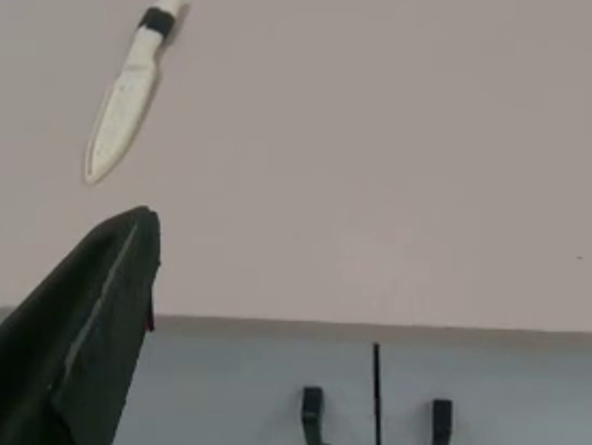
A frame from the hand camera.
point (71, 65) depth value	49.4 centimetres.
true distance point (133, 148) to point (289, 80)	10.8 centimetres.
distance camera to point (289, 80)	46.6 centimetres.
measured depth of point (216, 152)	42.9 centimetres.
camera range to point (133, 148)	44.1 centimetres.
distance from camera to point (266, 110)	44.7 centimetres.
